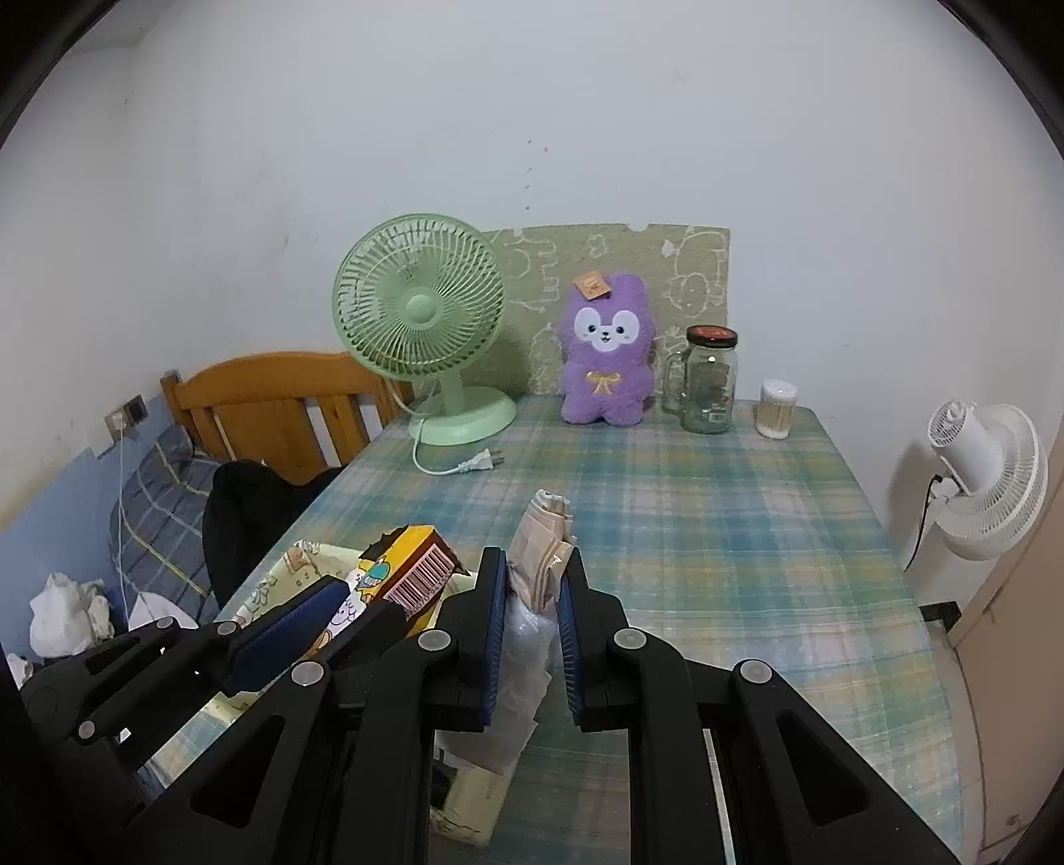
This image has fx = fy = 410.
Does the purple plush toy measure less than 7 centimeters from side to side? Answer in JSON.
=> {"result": false}
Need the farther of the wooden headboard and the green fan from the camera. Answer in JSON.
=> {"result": "wooden headboard"}
